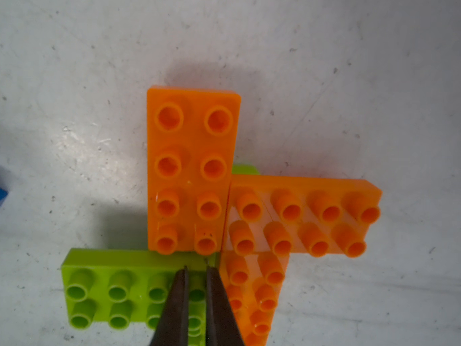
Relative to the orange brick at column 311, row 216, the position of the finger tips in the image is lower.
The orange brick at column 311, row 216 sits 5 centimeters from the gripper's fingertips.
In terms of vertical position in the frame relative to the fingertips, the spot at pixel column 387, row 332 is further down.
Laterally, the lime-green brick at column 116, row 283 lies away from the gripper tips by 3 centimeters left.
